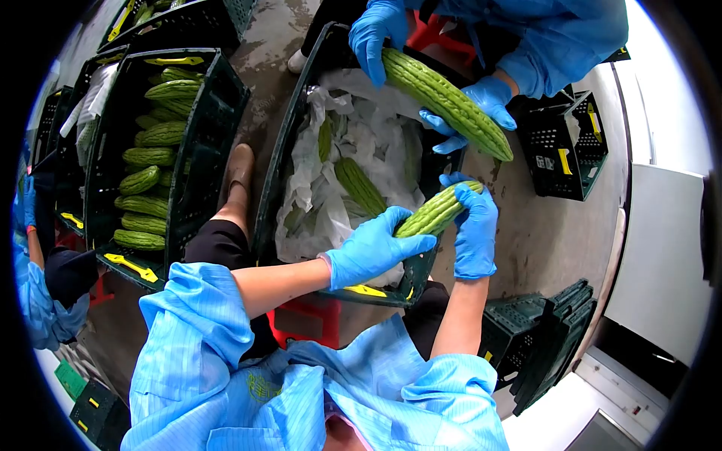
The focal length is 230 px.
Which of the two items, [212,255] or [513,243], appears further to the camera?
[513,243]

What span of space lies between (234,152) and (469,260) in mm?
701

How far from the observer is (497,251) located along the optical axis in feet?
3.10

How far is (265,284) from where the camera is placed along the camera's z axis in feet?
0.83

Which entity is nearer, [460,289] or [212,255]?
[212,255]

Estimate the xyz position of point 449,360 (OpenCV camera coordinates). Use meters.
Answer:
(0.126, 0.201, 0.295)

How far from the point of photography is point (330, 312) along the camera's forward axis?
672mm

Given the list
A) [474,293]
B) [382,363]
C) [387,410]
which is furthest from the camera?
[382,363]

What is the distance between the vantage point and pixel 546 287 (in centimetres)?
113.0

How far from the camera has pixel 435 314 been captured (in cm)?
41.5

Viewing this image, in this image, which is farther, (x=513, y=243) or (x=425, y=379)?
(x=513, y=243)

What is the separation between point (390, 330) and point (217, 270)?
33.6 centimetres

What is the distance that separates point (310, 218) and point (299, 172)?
0.568ft

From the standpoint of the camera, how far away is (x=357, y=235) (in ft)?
1.04

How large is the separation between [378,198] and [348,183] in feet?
0.30

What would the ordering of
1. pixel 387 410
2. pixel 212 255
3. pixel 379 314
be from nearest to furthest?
1. pixel 387 410
2. pixel 212 255
3. pixel 379 314

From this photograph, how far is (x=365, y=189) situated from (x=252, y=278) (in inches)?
16.39

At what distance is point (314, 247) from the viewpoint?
2.102 ft

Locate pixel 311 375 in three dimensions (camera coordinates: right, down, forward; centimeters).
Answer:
(-6.5, 17.4, 22.7)

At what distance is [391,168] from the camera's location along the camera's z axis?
65.5cm

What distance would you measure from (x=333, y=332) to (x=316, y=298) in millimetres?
119

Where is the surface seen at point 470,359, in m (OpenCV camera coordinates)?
(0.162, 0.204, 0.292)

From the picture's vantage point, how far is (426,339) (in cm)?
37.1
